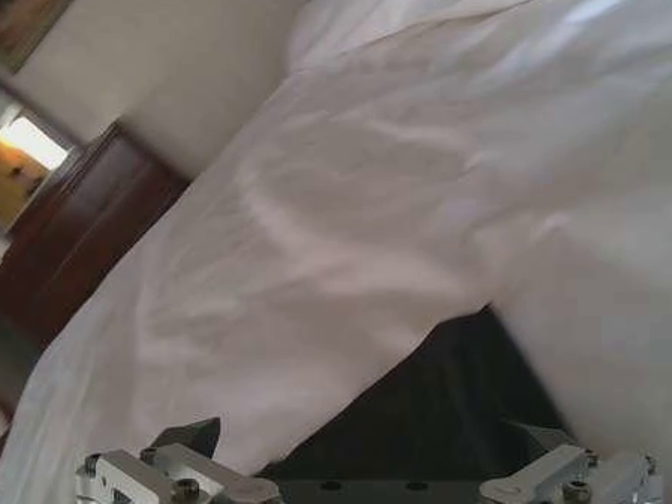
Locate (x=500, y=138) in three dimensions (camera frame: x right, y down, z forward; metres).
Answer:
(0.126, -0.087, 0.458)

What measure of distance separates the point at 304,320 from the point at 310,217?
0.152 metres

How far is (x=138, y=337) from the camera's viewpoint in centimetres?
88.1

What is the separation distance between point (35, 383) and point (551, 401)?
53.78 inches

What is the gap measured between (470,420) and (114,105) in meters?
3.262

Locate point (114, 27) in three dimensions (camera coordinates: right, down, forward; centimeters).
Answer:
(-114.4, -115.8, 310.3)

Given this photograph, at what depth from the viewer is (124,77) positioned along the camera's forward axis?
3170 mm

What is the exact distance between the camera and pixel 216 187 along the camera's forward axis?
3.838 ft

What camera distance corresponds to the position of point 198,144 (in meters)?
3.343

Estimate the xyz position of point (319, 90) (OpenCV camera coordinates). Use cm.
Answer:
(-2.8, -27.9, 104.2)

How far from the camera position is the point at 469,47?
2.134 feet

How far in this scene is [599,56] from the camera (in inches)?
17.42

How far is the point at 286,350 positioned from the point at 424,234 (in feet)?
0.518

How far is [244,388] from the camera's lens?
0.514 metres

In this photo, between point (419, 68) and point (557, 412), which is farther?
point (419, 68)

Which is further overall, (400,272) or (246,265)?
(246,265)

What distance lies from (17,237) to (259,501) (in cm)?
308.5

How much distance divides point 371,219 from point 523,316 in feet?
0.739

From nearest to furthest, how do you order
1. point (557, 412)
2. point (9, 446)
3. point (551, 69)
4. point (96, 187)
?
point (557, 412)
point (551, 69)
point (9, 446)
point (96, 187)

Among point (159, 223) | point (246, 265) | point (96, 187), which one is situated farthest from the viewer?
point (96, 187)

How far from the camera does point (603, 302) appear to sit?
284 millimetres

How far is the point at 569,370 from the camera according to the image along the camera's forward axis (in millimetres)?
276

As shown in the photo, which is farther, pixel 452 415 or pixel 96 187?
pixel 96 187
